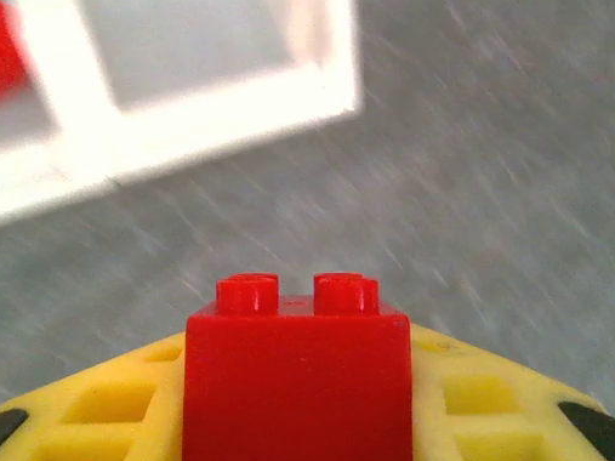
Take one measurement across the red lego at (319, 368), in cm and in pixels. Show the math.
True size ≈ 3.2 cm
Edge pixels: (186, 368), (410, 368)
Size in pixels = 410 - 186 = 224 px
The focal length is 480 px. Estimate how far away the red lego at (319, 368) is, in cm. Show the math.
Distance from the camera = focal length * true size / size in pixels = 480 * 3.2 / 224 = 6.9 cm
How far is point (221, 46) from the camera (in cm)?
26.9
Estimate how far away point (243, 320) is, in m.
0.070
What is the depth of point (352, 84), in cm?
22.9
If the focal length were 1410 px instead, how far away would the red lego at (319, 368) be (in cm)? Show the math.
Distance from the camera = focal length * true size / size in pixels = 1410 * 3.2 / 224 = 20.1 cm
